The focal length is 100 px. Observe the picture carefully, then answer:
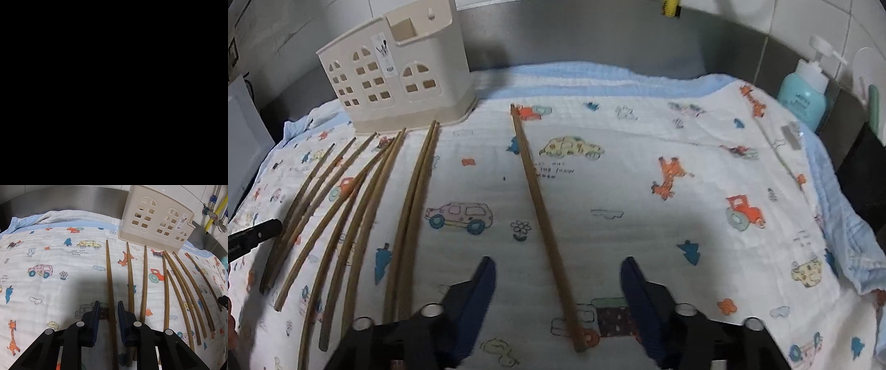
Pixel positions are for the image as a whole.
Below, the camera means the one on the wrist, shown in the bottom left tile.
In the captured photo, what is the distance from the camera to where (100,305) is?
134 mm

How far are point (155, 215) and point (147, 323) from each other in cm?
20.7

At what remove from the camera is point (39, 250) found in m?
0.168

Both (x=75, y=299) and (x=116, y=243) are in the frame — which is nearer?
(x=75, y=299)

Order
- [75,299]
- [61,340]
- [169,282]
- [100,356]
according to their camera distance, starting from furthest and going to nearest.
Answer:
[169,282], [75,299], [100,356], [61,340]

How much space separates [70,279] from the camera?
0.480 ft

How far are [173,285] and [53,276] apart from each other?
0.219 m

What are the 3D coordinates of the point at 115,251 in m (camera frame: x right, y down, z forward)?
(0.003, -0.051, 0.207)

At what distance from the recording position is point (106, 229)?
0.259 metres

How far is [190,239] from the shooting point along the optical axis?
36.8 cm

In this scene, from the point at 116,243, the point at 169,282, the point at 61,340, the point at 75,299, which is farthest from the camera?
the point at 116,243

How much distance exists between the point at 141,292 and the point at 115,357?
10.4 centimetres

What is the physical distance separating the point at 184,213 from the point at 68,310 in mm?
290

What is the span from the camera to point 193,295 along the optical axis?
18.6 cm

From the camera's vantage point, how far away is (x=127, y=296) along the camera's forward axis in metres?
0.152

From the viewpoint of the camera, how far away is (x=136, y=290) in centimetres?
16.2

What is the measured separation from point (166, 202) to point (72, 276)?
8.97 inches

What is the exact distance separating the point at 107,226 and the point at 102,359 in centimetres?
29.6

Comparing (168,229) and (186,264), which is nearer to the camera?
(168,229)

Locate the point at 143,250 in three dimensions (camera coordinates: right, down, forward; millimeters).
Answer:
(72, -65, 236)

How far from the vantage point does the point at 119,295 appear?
0.494 feet

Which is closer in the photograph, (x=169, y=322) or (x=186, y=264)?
(x=169, y=322)

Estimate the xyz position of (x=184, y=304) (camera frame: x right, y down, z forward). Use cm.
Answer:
(14.0, 5.1, 16.7)
